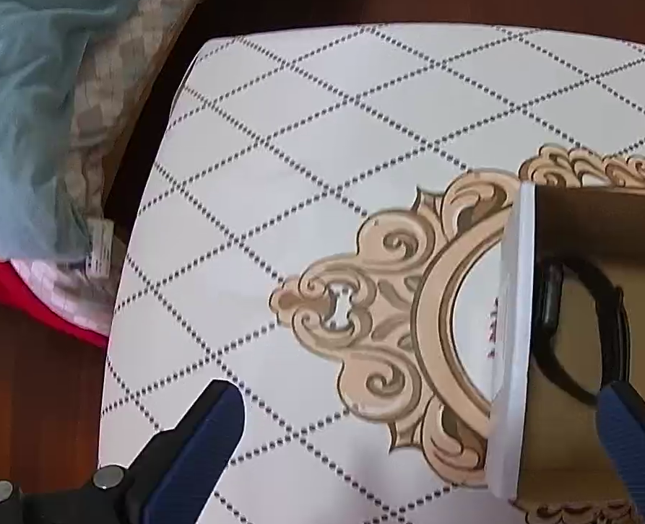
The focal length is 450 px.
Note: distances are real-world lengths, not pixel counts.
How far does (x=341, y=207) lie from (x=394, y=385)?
0.10 m

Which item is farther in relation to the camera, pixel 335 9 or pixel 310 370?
pixel 335 9

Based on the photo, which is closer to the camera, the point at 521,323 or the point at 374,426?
the point at 521,323

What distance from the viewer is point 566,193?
0.15 metres

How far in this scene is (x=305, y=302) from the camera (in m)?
0.24

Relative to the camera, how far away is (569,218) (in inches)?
6.65

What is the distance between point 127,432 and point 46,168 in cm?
19.5

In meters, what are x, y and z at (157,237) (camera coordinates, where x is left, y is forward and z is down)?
(0.109, 0.275, -0.015)

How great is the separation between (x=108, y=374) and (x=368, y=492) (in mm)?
172

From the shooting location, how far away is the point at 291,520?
0.20 metres

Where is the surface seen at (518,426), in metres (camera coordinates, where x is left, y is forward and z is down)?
(-0.063, 0.129, 0.055)

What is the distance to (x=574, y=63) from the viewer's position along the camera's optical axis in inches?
9.68

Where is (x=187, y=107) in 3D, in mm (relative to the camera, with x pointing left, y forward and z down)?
(105, 308, -112)

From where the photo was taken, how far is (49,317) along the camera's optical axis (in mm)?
479

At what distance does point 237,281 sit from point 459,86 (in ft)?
0.60

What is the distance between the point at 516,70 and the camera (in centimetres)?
25.4

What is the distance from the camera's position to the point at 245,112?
29.2cm

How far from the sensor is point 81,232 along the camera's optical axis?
0.34 meters

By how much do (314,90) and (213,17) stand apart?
0.96 m

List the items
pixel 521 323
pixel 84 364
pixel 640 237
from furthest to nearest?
pixel 84 364
pixel 640 237
pixel 521 323

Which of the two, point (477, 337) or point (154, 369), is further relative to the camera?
point (154, 369)

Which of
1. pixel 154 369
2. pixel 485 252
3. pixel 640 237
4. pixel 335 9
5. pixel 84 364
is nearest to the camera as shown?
pixel 640 237

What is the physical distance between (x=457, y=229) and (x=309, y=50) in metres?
0.17
